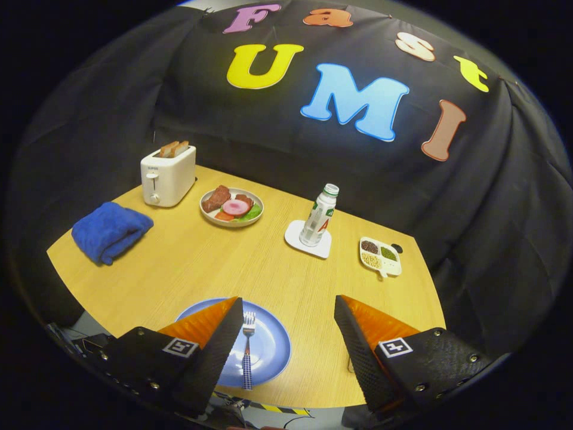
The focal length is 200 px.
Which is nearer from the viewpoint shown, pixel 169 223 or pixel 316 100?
pixel 169 223

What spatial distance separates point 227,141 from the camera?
78.5 cm

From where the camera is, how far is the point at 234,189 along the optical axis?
2.239 feet

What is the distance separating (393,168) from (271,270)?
0.610 meters

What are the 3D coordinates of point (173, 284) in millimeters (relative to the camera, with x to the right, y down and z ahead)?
(-237, 162, 333)

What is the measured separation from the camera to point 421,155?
59.0 centimetres

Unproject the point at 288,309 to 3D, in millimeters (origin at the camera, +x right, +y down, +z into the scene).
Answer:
(3, 218, 354)

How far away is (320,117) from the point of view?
643mm

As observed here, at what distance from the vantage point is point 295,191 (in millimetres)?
829

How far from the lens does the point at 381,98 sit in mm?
535

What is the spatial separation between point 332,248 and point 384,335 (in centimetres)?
50.4

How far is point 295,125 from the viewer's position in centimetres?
68.3

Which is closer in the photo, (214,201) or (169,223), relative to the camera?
(169,223)

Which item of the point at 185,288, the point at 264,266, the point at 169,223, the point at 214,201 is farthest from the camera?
the point at 214,201

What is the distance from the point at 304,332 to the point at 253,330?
0.099 metres

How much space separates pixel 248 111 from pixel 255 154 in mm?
223

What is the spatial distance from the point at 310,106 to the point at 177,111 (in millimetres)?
670

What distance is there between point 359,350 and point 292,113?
793 millimetres

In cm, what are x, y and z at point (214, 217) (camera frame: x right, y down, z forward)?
(-21.2, 0.6, 55.1)

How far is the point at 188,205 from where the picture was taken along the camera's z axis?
601mm

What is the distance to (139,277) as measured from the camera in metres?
0.317

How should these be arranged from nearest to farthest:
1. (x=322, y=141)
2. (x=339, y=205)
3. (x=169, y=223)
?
(x=169, y=223), (x=322, y=141), (x=339, y=205)
